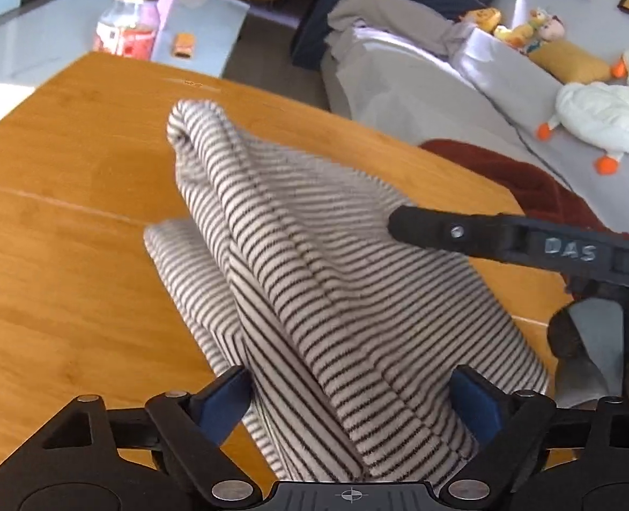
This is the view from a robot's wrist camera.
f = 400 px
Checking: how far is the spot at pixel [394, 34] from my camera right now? 1857mm.
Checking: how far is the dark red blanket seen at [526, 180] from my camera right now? 637mm.
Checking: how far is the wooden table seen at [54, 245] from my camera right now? 188mm.
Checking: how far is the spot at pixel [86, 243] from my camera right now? 199mm.
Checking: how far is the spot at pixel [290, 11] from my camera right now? 3420mm.
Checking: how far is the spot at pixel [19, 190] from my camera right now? 202mm.
